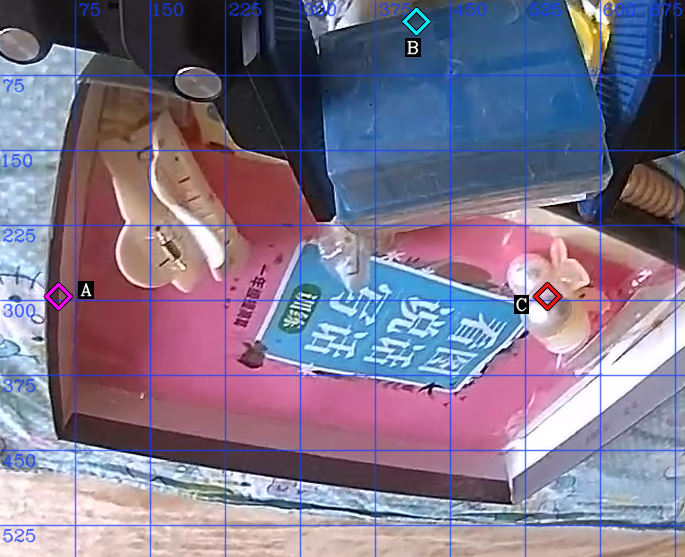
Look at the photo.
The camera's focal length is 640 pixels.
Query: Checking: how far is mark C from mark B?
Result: 7.0 inches
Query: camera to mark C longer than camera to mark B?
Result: yes
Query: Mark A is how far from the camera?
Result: 9.9 inches
